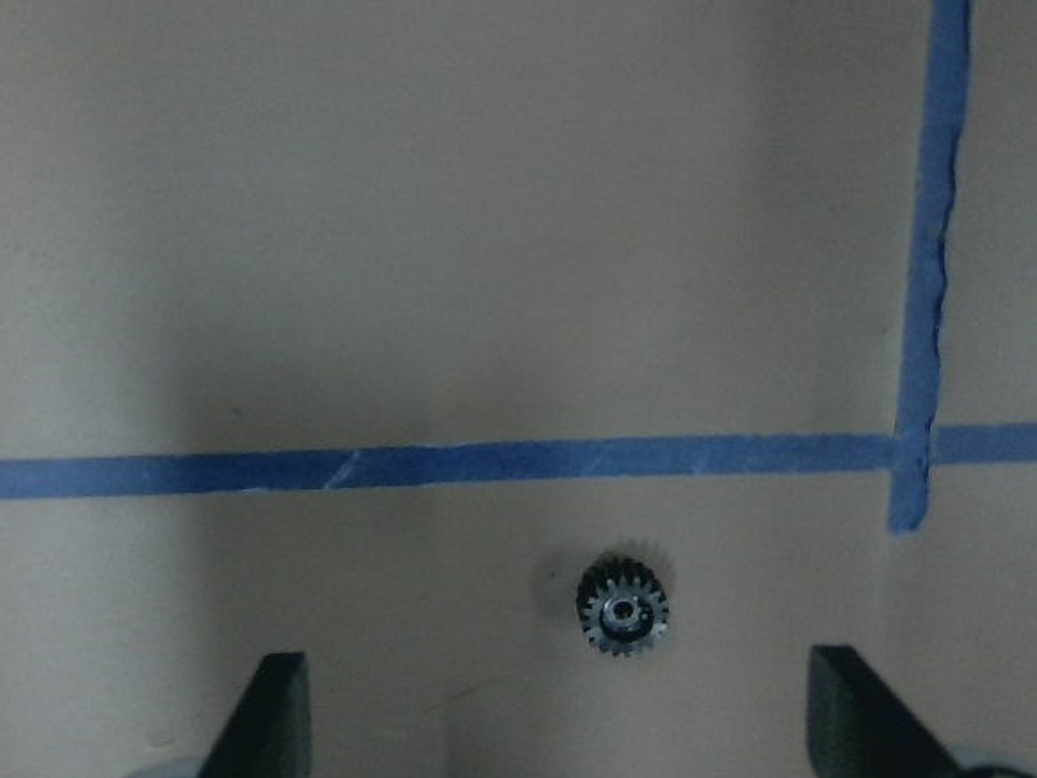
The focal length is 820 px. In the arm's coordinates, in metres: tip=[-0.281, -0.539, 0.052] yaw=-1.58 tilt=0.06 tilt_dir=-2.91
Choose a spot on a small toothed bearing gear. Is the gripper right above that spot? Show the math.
Small toothed bearing gear: at (619, 600)
Spot straight below the gripper: (536, 569)
Offset right in the image ≈ 0.019 m
Offset up in the image ≈ -0.006 m
Image right, in the arm's axes = (cos(yaw), sin(yaw)) = (cos(-1.58), sin(-1.58)) = (-0.009, -1.000)
Image up, in the arm's axes = (-sin(yaw), cos(yaw)) = (1.000, -0.009)
Move = offset right · image right + offset up · image up = 0.019 · (-0.009, -1.000) + (-0.006) · (1.000, -0.009) = (-0.006, -0.019) m
New position = tip + move = (-0.281, -0.539) + (-0.006, -0.019) = (-0.287, -0.558) m
Length of the move = √((-0.006)² + (-0.019)²) = 0.01992 m
Lined up (within 0.02 m)? 0.01992 < 0.02, so yes
